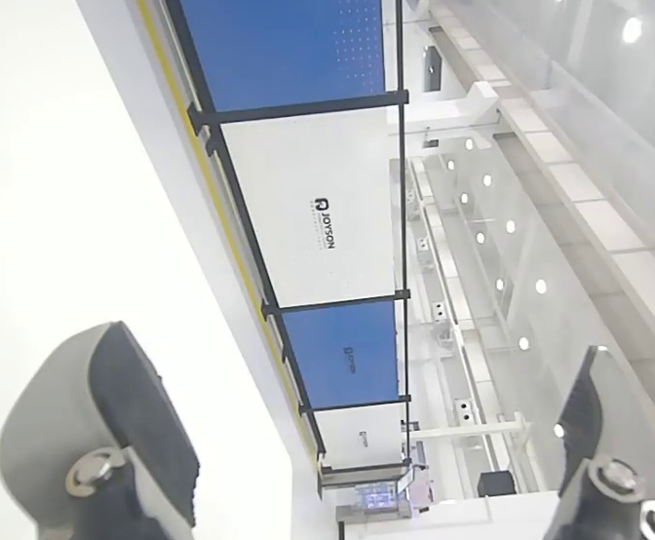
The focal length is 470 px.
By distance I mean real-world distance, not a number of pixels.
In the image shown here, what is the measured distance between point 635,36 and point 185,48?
3553mm

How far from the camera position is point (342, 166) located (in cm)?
210.3

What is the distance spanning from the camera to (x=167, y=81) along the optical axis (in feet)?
6.837

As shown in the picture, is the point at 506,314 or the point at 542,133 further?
the point at 506,314

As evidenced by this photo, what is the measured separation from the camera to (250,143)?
207.7 cm

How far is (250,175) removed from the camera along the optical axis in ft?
7.144

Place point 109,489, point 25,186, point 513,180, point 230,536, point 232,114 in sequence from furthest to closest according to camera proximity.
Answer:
1. point 513,180
2. point 232,114
3. point 230,536
4. point 25,186
5. point 109,489

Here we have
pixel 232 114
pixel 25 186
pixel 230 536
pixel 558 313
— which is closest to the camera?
pixel 25 186

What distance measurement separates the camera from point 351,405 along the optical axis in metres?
3.546

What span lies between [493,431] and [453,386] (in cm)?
79.8

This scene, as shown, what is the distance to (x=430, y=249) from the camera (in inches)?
264.48

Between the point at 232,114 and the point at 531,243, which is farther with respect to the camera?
the point at 531,243

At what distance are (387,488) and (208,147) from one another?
11.771 feet

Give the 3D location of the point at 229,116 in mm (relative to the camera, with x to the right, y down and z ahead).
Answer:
(-423, -663, 2075)

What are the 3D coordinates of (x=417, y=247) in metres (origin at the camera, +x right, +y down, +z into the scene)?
(1.386, -0.332, 6.740)

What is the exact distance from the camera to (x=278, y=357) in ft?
10.199

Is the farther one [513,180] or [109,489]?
[513,180]

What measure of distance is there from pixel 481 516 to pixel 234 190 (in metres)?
3.457

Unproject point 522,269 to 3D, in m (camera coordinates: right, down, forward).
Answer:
(2.446, -0.004, 5.389)

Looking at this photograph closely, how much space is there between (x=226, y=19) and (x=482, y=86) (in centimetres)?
379.6

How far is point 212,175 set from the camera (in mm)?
2337

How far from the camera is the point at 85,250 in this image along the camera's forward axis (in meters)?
0.354

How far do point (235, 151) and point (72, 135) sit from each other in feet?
5.949
